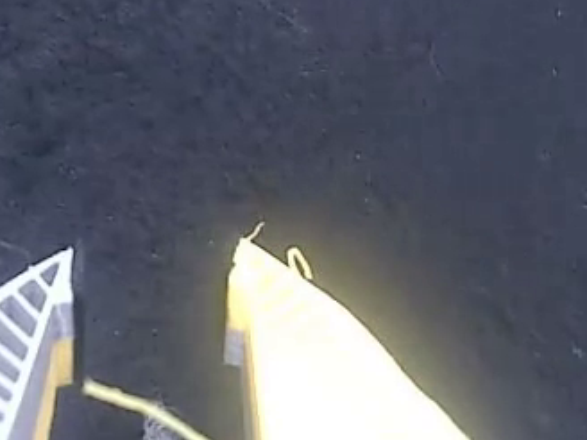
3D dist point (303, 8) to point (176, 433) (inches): 5.7
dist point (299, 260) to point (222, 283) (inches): 1.1
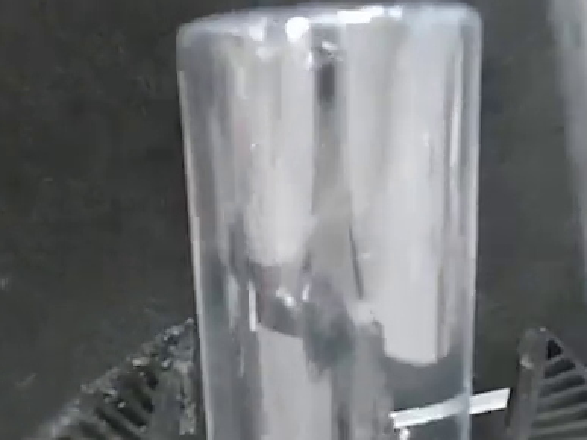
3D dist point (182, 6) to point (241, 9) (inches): 0.4
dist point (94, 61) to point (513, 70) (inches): 2.9
